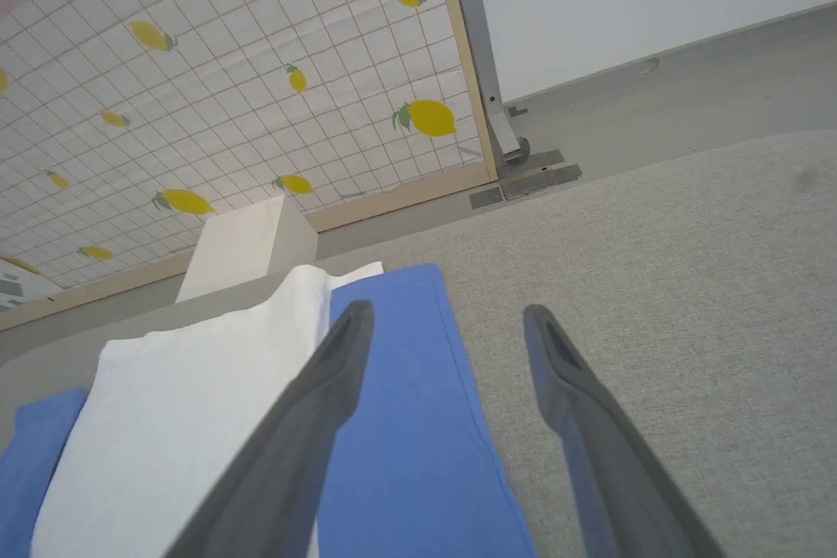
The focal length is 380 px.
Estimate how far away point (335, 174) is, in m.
0.84
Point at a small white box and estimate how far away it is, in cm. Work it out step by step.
Pixel: (258, 239)
Opposite edges: (190, 262), (310, 225)
Size in pixels = √((310 − 190)² + (262 − 225)²) = 126 px
Actual size ≈ 27.3 cm
Depth = focal length × actual size / size in pixels = 380 × 27.3 / 126 = 82.3 cm
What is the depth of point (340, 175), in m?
0.85
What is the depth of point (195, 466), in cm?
27.4
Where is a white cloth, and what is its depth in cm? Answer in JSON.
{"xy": [193, 380], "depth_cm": 32.7}
